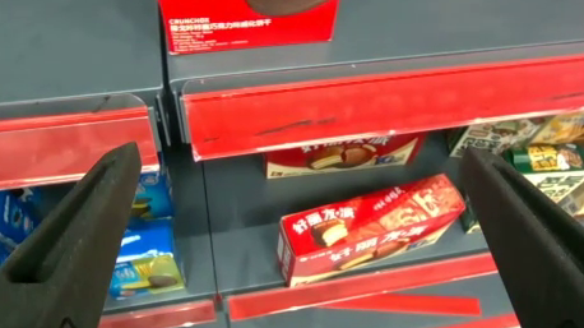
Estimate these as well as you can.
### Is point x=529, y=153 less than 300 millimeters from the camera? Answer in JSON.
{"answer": false}

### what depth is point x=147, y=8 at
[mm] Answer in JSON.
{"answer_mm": 251}

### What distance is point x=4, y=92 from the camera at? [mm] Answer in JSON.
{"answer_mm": 213}

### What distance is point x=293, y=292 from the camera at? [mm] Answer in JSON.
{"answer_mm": 543}

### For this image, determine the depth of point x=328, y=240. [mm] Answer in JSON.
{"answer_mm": 473}

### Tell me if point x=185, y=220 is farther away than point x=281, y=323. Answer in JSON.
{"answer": false}

